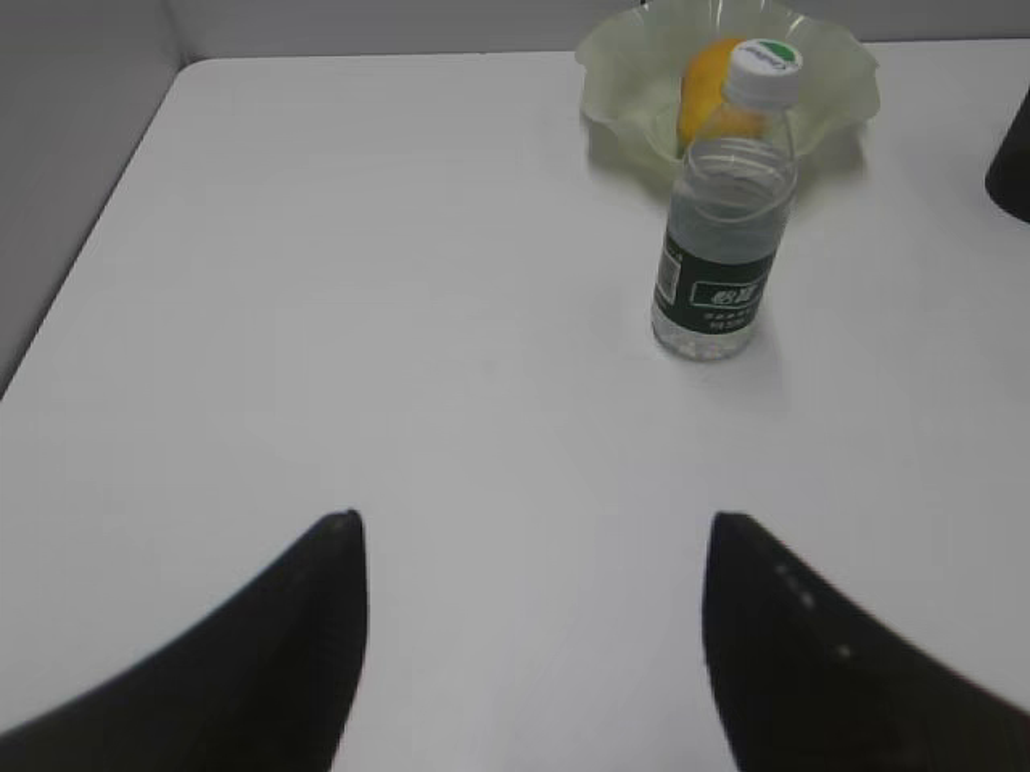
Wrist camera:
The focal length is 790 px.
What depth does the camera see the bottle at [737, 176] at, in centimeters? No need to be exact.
36
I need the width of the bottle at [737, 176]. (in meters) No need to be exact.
0.05
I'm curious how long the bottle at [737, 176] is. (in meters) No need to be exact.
0.17
